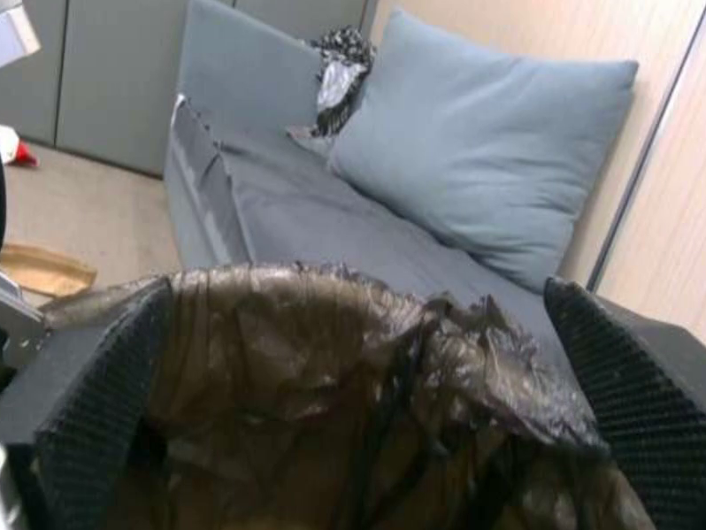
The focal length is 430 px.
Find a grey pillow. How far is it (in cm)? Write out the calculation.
Position in the image: (483, 143)
Edges: (368, 81), (594, 181)
Size in pixels = sqrt((594 - 368)**2 + (181 - 81)**2) = 247 px
Physical size ~ 59.4 cm
Depth = focal length * physical size / size in pixels = 430 * 59.4 / 247 = 103.4 cm
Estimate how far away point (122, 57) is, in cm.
155.8
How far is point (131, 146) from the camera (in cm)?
166.1
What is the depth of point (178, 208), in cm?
111.8
